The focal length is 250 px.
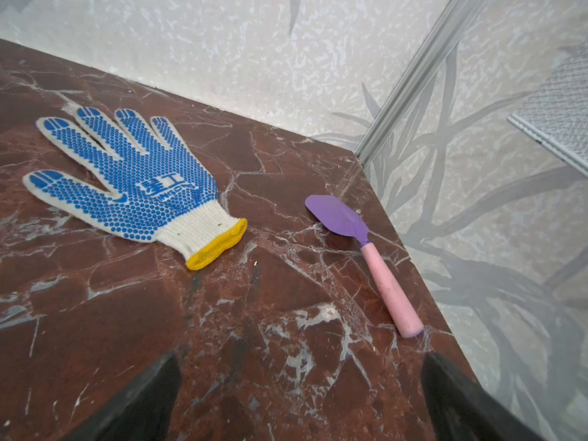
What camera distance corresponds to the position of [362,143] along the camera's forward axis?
0.551 m

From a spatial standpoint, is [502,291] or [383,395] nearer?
[383,395]

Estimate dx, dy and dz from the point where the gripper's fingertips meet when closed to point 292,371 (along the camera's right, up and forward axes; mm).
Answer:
(-2, -63, 106)

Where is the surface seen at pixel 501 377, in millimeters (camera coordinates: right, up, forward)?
(264, -187, 310)

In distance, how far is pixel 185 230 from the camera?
0.231 metres

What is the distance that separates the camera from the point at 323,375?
8.20 inches

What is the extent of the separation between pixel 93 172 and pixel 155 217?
0.069 meters

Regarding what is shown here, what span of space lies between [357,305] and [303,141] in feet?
0.973

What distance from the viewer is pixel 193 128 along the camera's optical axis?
0.347 metres

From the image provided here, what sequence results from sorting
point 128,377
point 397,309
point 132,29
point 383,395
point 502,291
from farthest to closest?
1. point 132,29
2. point 502,291
3. point 397,309
4. point 383,395
5. point 128,377

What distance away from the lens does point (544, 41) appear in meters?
0.308

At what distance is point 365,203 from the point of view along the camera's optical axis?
16.23 inches

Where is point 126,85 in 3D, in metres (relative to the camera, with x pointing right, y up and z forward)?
(-0.228, 0.173, 0.343)

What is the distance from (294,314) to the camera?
0.233 metres

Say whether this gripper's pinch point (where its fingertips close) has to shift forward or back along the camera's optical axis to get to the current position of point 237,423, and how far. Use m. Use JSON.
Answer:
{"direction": "forward", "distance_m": 0.071}

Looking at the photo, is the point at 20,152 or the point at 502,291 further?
the point at 502,291

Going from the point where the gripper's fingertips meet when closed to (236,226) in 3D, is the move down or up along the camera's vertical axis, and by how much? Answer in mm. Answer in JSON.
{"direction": "up", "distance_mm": 45}

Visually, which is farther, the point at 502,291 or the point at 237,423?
the point at 502,291

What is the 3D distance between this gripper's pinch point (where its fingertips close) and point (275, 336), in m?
0.126

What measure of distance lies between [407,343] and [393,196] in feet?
0.976

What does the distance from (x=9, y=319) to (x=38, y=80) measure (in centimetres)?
26.8

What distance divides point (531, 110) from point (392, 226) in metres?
0.215

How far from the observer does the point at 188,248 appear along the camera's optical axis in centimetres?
22.1

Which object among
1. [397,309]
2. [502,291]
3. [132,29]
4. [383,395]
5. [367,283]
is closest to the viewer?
[383,395]

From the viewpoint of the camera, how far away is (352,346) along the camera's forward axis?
237mm

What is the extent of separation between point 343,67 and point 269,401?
18.63 inches

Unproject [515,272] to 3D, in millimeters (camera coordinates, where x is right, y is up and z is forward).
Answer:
(282, -62, 309)
